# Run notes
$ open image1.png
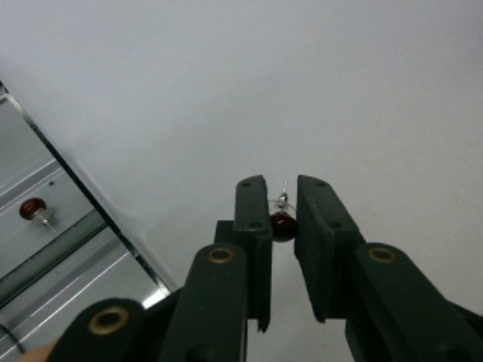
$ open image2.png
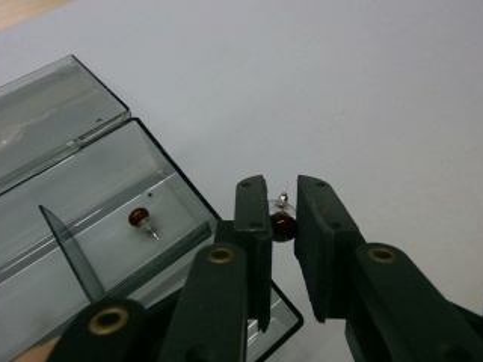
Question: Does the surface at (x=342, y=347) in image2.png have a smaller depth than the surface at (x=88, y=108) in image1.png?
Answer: Yes

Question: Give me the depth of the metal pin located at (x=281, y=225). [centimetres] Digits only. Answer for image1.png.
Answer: 10

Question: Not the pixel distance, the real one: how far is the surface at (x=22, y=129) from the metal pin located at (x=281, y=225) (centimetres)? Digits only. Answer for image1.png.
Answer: 17

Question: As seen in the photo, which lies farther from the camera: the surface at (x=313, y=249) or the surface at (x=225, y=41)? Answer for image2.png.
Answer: surface at (x=225, y=41)

